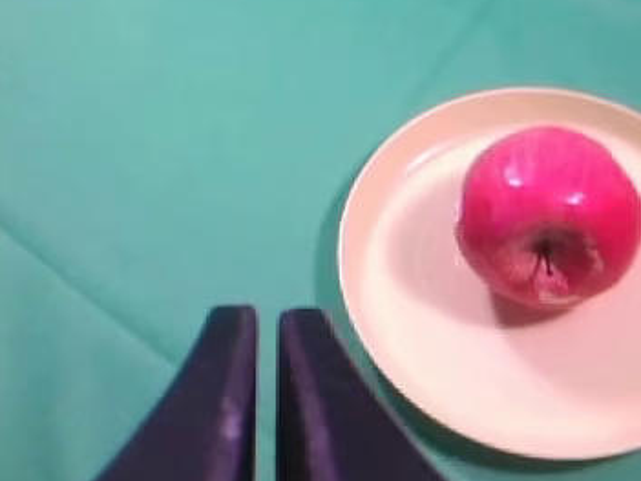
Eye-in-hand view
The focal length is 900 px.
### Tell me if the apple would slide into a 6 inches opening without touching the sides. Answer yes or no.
Yes.

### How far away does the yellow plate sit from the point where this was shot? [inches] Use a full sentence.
The z-distance from the camera to the yellow plate is 15.7 inches.

